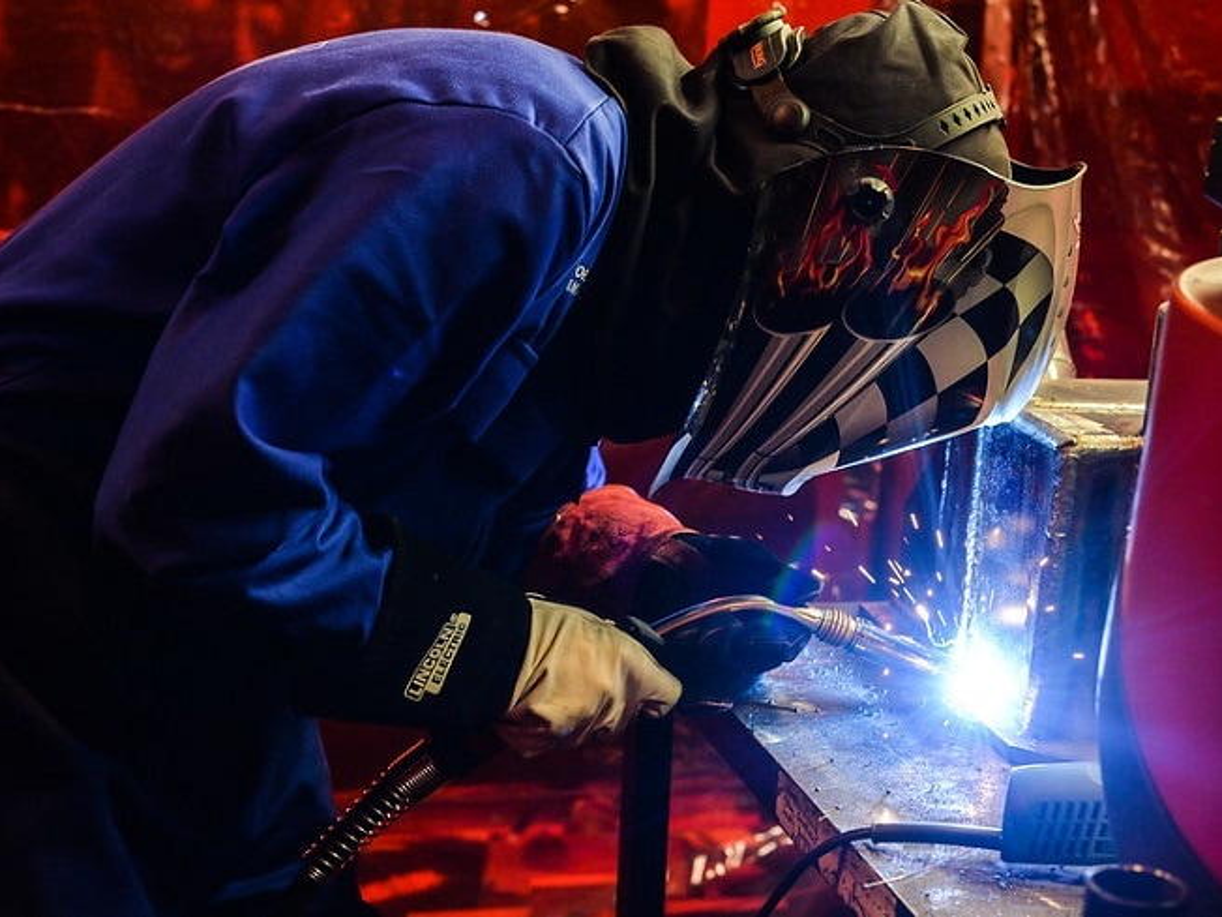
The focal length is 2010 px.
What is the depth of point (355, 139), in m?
1.095
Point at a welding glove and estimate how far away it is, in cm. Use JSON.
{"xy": [581, 681], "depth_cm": 127.3}
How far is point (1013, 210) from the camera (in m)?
1.193
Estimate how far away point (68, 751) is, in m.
1.142
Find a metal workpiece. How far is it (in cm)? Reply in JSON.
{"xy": [1039, 559], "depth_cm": 127.2}
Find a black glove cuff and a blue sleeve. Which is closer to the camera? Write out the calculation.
Black glove cuff: pixel (437, 642), depth ≈ 121.4 cm
Blue sleeve: pixel (338, 374), depth ≈ 109.4 cm
Comparison: 109.4 < 121.4
Answer: blue sleeve
